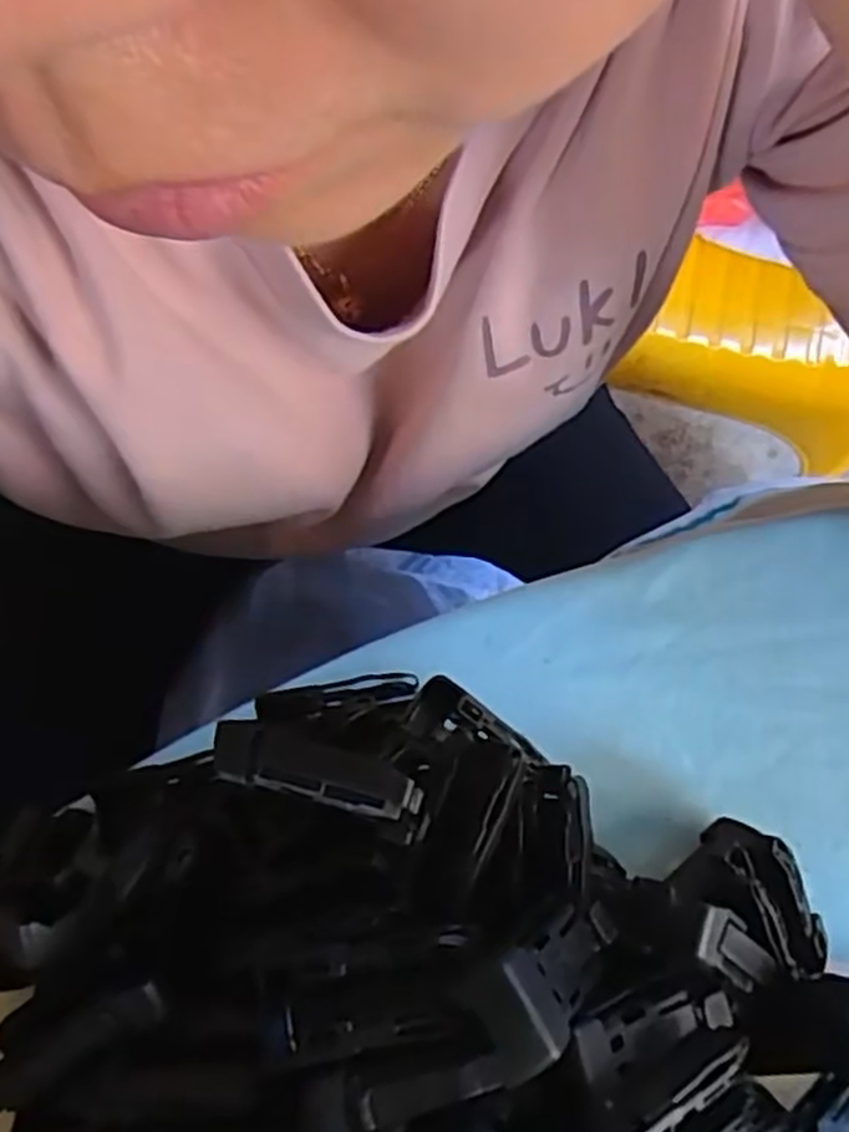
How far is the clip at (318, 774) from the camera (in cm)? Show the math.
Opposite edges: (215, 738), (418, 810)
Actual size ≈ 4.6 cm
Size in pixels = sqrt((418 - 215)^2 + (810 - 738)^2) = 215 px
Focal length ≈ 880 px
Distance from the camera = focal length * actual size / size in pixels = 880 * 4.6 / 215 = 18.8 cm
